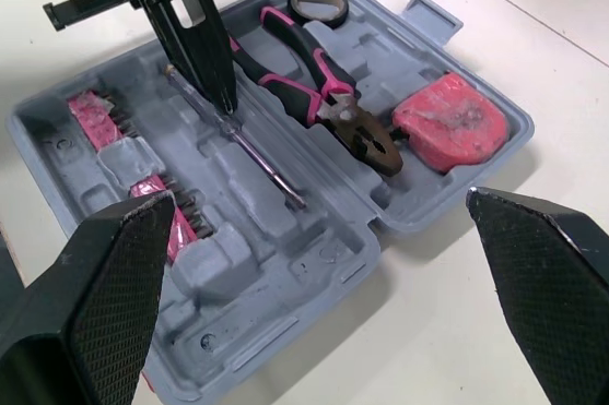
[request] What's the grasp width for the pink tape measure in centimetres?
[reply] 5.7 cm.
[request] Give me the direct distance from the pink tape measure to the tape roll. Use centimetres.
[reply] 13.4 cm.
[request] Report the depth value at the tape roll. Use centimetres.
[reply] 31.6 cm.
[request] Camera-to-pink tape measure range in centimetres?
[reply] 24.7 cm.
